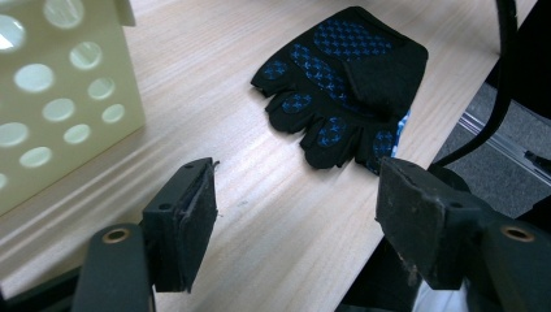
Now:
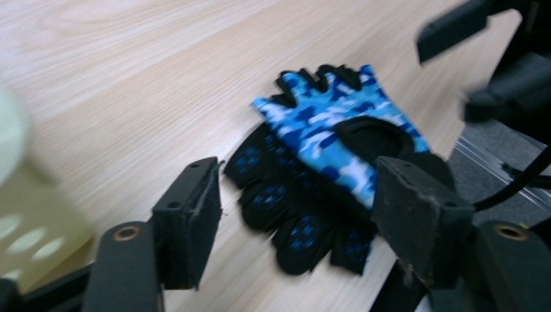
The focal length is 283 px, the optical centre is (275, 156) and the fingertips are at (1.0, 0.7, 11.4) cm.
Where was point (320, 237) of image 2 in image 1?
[347, 135]
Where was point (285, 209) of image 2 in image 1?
[312, 113]
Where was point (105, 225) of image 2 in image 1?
[153, 120]
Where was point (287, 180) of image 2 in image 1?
[314, 88]
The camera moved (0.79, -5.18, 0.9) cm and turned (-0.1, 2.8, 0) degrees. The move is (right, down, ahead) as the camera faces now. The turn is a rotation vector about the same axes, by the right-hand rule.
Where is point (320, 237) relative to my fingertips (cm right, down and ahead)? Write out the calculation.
Match in image 1: (347, 135)
Lens distortion: small
Corrected for the turn = (347, 135) rotated by (0.1, -2.8, 0) degrees = (332, 135)
Parallax in y = 135 - 237 = -102 px
Pixels from centre = 135 - 156 = -21 px
Depth = (focal length * move down - pixels from centre * move ahead) / parallax = (283 * (-5.18) - (-21) * 0.9) / (-102) = (-1465.94 - (-18.9)) / (-102) = -1447.04 / (-102) = 14.2 cm
Right of the camera = (x - centre x) * depth / focal length = (320 - 275) * 14.2 / 283 = 2.3 cm
Down from the camera = (y - centre y) * depth / focal length = (237 - 156) * 14.2 / 283 = 4.1 cm
From the fingertips = (right, down, depth) - fingertips = (2.3, 4.1, 14.2) - (1.0, 0.7, 11.4) = (1.3, 3.4, 2.8) cm
Between the fingers? no
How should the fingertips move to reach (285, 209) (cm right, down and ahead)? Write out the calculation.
Match in image 1: (312, 113)
Lens distortion: small
Corrected for the turn = (312, 113) rotated by (0.1, -2.8, 0) degrees = (298, 113)
Parallax in y = 113 - 209 = -96 px
Pixels from centre = 113 - 156 = -43 px
Depth = (focal length * move down - pixels from centre * move ahead) / parallax = (283 * (-5.18) - (-43) * 0.9) / (-96) = (-1465.94 - (-38.7)) / (-96) = -1427.24 / (-96) = 14.9 cm
Right of the camera = (x - centre x) * depth / focal length = (285 - 275) * 14.9 / 283 = 0.5 cm
Down from the camera = (y - centre y) * depth / focal length = (209 - 156) * 14.9 / 283 = 2.8 cm
From the fingertips = (right, down, depth) - fingertips = (0.5, 2.8, 14.9) - (1.0, 0.7, 11.4) = (-0.5, 2.1, 3.5) cm
Between the fingers? no
